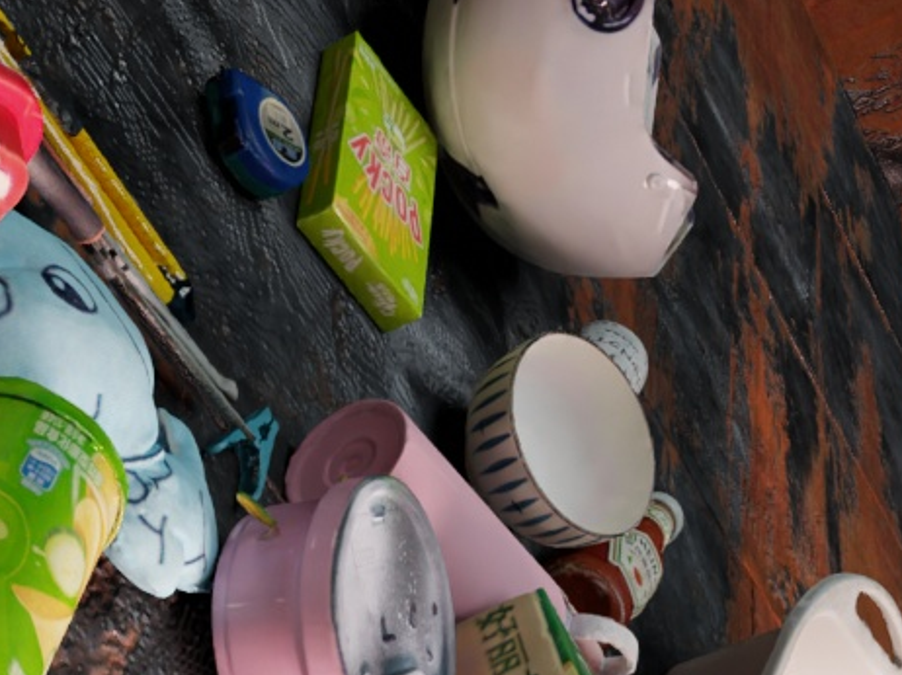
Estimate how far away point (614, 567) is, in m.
1.026
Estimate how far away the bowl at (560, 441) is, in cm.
97.4
